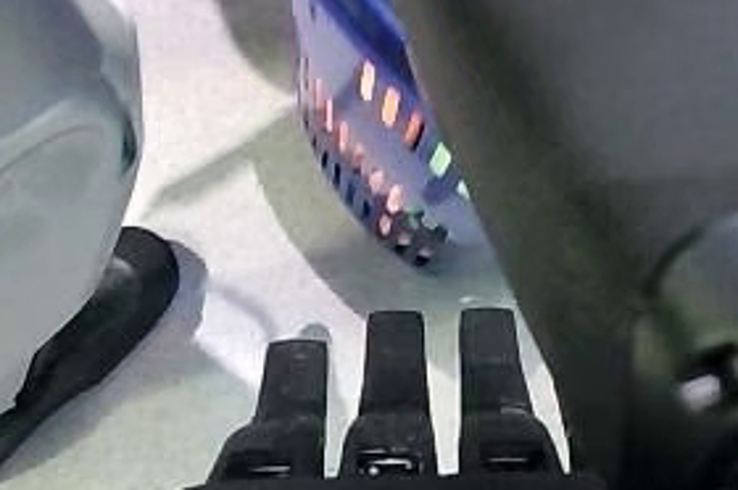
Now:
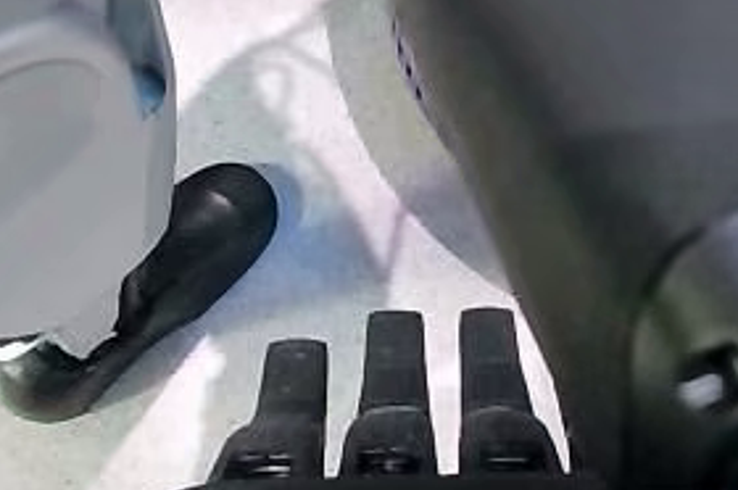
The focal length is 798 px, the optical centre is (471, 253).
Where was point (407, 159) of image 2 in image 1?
[314, 222]
